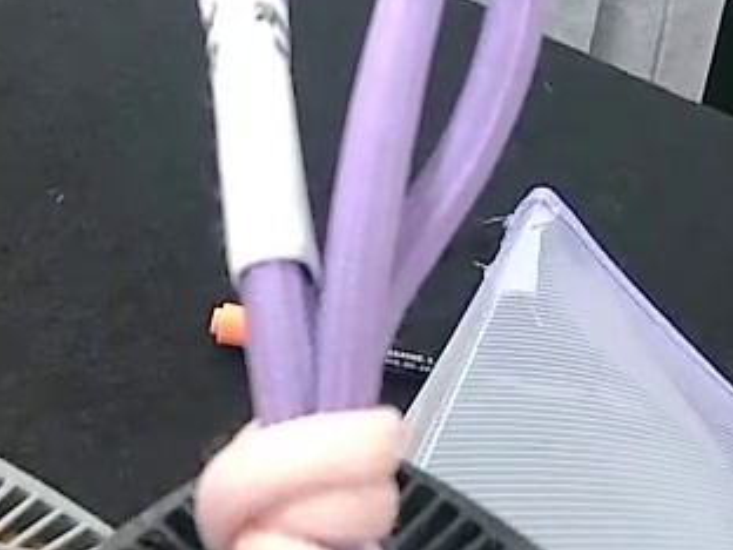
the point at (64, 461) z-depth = 10.6 inches.
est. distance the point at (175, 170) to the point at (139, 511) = 5.1 inches.
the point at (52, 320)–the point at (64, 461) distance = 1.9 inches.
